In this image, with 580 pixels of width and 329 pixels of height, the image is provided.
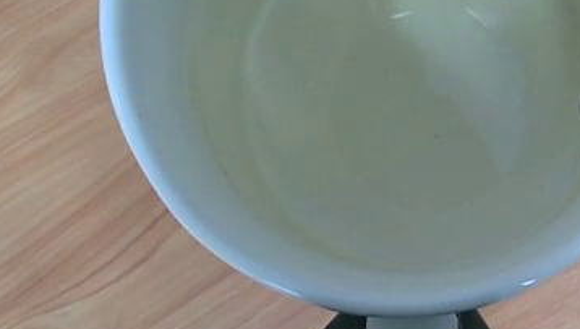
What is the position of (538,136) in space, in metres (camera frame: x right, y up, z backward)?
(0.047, 0.005, -0.127)

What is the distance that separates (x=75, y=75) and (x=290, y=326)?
0.101m

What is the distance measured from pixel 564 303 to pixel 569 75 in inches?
4.06

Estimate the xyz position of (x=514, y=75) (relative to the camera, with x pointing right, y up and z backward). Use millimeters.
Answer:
(42, 17, -128)

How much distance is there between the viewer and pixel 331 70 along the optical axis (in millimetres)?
138

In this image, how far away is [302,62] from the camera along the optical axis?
139 millimetres

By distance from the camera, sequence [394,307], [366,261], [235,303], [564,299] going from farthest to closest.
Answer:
[235,303]
[564,299]
[366,261]
[394,307]

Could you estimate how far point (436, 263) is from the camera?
12.7 centimetres

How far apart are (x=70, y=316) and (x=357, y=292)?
160mm

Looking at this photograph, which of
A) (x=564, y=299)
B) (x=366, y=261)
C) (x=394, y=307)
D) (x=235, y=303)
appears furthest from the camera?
(x=235, y=303)

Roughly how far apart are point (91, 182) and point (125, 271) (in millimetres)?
30

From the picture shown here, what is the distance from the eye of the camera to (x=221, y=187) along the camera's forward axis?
0.122 m

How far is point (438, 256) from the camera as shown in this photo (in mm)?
128

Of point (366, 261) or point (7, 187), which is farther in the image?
point (7, 187)

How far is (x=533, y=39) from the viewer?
125mm

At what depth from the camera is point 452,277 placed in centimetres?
10.2

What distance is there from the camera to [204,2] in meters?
0.129

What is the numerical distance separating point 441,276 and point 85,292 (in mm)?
160

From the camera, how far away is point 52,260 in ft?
0.784

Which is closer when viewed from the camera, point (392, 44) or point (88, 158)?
point (392, 44)

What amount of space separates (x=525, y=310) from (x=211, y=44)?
0.129 meters

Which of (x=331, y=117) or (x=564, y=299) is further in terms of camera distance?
(x=564, y=299)

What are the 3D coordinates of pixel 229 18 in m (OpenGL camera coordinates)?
(-0.010, 0.026, -0.134)
